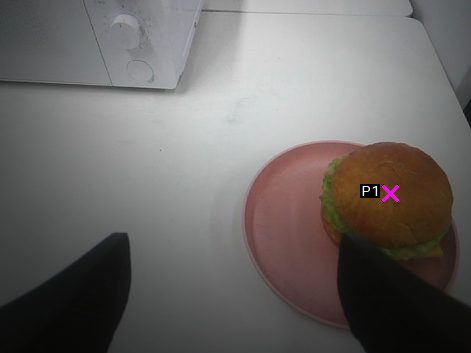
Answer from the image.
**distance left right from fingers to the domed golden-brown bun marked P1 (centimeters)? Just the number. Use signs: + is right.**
12.9

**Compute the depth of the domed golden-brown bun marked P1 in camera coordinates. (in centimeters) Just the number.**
30.2

